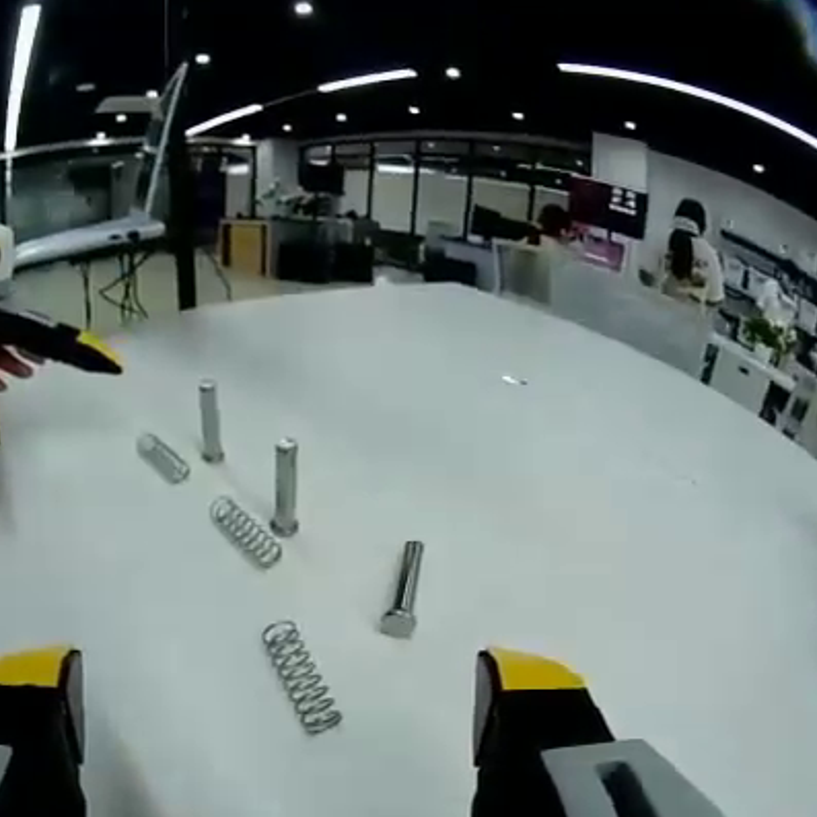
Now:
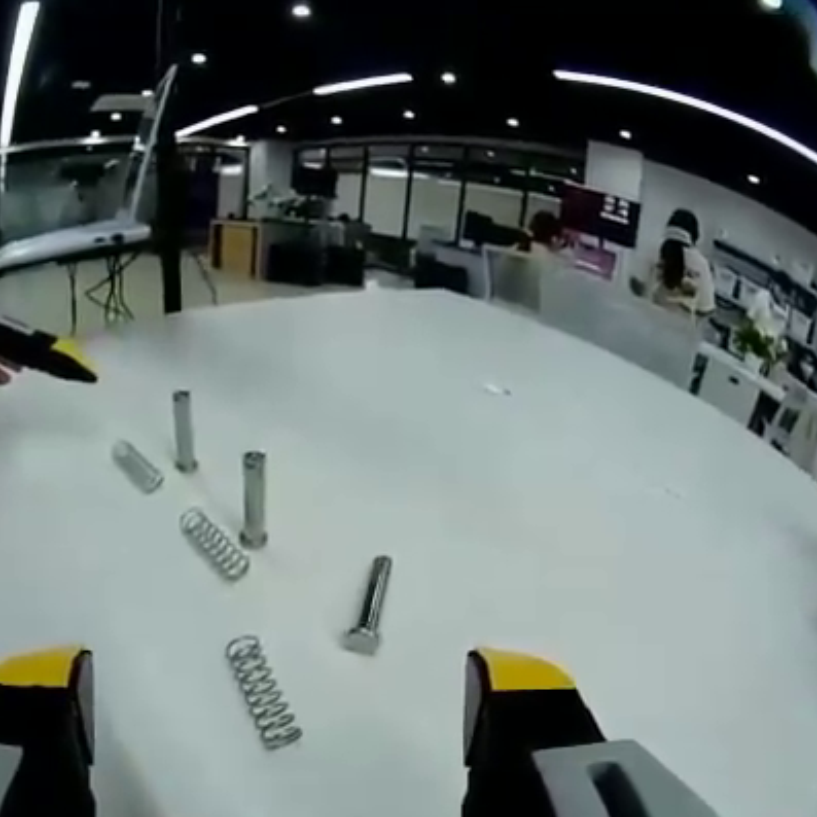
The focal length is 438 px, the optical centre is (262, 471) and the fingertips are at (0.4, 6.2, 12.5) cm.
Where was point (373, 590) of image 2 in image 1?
[406, 574]
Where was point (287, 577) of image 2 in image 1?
[319, 563]
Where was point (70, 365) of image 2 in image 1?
[95, 357]
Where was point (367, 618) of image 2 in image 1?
[401, 601]
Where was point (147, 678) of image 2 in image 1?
[180, 666]
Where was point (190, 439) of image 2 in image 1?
[216, 430]
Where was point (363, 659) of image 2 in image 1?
[398, 642]
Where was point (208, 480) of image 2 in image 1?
[235, 470]
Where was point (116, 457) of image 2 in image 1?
[141, 450]
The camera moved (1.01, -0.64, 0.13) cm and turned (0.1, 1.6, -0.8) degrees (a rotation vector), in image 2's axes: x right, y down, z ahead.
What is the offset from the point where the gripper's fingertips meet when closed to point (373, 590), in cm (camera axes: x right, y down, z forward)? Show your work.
In image 1: (406, 574)
Lens distortion: too large to triangulate
Depth: about 21.2 cm
Right of the camera: about 5.6 cm
Down from the camera: about 6.0 cm
From the fingertips = (right, down, depth) - fingertips = (5.6, 6.0, 21.2) - (0.4, 6.2, 12.5) = (5.2, -0.2, 8.7) cm
Between the fingers? no
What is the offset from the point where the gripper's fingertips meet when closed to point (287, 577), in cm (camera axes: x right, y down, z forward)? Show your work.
In image 1: (319, 563)
Lens distortion: too large to triangulate
Depth: about 23.2 cm
Right of the camera = (x - centre x) * depth / focal length = (287 - 262) * 23.2 / 438 = 1.3 cm
Down from the camera = (y - centre y) * depth / focal length = (577 - 471) * 23.2 / 438 = 5.6 cm
From the fingertips = (right, down, depth) - fingertips = (1.3, 5.6, 23.2) - (0.4, 6.2, 12.5) = (0.9, -0.6, 10.7) cm
Between the fingers? no
